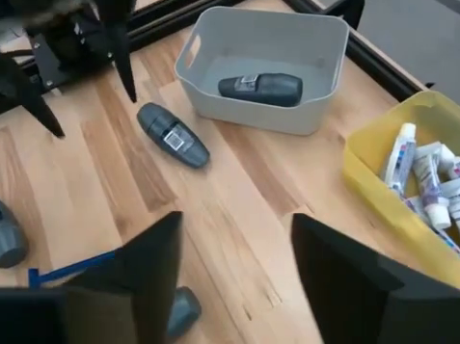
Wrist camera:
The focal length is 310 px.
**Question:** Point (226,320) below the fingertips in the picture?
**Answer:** yes

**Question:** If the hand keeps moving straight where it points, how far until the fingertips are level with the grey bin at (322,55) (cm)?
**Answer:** approximately 36.1 centimeters

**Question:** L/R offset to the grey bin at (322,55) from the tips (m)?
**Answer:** right by 0.146 meters

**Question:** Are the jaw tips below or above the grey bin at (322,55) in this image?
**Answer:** below

